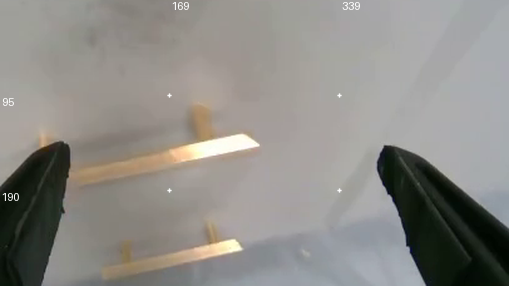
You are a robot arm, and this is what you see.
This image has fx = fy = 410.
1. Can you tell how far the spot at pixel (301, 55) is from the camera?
Depth: 31.4 centimeters.
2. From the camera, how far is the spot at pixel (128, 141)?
It's 32.4 centimeters away.
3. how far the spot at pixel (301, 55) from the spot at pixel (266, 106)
Looks like 5.7 centimeters.
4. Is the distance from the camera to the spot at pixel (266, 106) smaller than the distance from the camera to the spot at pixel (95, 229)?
yes
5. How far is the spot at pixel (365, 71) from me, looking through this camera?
Roughly 36.4 centimeters from the viewpoint.
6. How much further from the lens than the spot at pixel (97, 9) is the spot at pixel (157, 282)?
44.4 centimeters, approximately.
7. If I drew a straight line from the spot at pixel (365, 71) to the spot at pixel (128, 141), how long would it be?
Just about 20.6 centimeters.
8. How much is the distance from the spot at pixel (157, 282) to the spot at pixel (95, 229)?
Approximately 24.1 centimeters.
